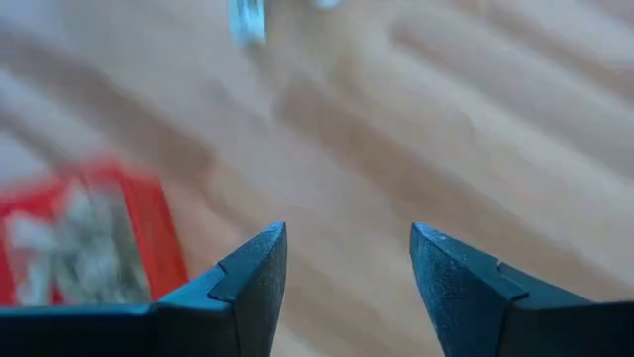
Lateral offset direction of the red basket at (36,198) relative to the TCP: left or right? left
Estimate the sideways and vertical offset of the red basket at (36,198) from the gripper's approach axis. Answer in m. left: 0.200 m / down: 0.030 m
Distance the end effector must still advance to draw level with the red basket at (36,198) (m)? ~0.098 m
